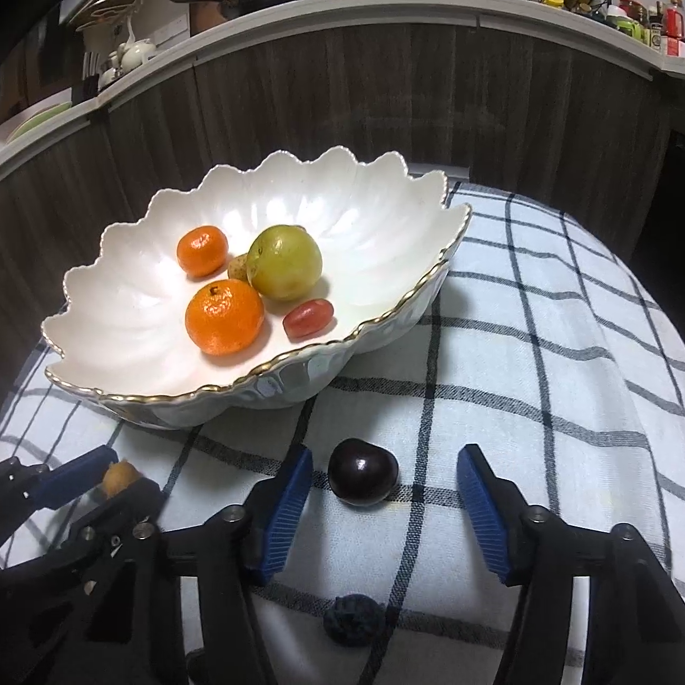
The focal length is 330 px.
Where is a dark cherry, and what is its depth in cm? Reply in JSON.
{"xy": [362, 472], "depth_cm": 11.7}
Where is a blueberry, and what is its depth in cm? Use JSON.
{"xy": [353, 619], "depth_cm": 8.5}
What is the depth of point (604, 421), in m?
0.14
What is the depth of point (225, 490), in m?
0.13
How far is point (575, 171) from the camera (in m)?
0.48
